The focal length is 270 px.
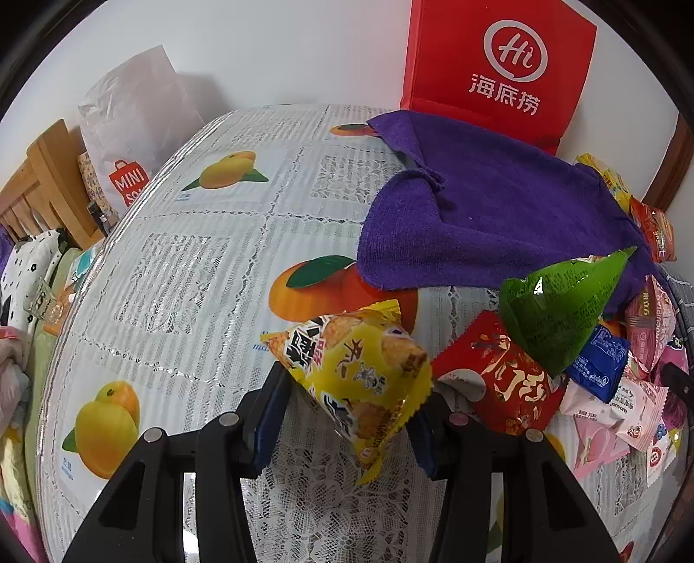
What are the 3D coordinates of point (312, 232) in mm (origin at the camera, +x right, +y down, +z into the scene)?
(-20, -45, 172)

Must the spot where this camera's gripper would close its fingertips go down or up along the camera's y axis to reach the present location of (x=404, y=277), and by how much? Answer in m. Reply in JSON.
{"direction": "up", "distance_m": 0.047}

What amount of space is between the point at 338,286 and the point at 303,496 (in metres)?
0.111

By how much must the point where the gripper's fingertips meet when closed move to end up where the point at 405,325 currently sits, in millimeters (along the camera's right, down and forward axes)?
(34, -21, 8)

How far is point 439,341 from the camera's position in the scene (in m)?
0.134

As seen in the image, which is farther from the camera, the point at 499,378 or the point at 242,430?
the point at 499,378

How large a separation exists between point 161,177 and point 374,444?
1.035ft

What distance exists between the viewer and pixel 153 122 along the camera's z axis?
0.777ft

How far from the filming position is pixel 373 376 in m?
0.075

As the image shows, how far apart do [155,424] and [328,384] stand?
10.4cm

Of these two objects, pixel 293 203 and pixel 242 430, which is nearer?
pixel 242 430

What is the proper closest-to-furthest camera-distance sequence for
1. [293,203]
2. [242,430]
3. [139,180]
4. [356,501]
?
[242,430] → [356,501] → [293,203] → [139,180]

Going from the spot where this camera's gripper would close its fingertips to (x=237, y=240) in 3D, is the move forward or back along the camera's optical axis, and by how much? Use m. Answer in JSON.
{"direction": "forward", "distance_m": 0.038}

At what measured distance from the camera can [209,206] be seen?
0.189 meters

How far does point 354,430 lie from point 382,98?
0.432 metres

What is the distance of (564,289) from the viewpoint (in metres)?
0.095

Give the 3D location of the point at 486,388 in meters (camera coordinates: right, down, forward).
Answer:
(0.065, 0.040, 0.103)

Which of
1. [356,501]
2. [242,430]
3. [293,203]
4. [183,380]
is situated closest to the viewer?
[242,430]

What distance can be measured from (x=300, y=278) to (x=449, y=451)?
11.9 cm

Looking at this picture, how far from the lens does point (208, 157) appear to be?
0.236 metres

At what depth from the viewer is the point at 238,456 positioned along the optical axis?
0.062 m

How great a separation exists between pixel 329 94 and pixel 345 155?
0.201 meters

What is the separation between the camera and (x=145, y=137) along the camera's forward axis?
9.53 inches

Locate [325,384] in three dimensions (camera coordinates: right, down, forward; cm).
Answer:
(-0.6, 2.7, 8.2)

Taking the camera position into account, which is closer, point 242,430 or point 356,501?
point 242,430

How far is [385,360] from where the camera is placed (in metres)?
0.074

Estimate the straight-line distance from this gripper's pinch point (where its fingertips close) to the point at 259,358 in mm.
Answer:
42
